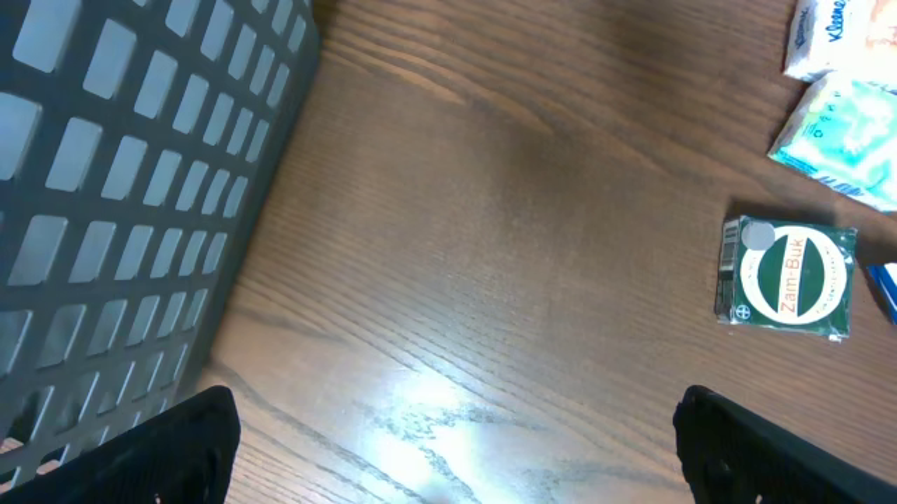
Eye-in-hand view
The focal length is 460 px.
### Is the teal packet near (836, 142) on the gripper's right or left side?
right

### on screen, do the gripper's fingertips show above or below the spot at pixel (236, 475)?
above

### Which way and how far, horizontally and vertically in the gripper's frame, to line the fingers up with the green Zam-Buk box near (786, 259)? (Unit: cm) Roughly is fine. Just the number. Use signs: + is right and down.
19, 4

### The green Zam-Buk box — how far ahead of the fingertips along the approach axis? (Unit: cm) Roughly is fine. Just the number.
16

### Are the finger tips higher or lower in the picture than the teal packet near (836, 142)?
lower

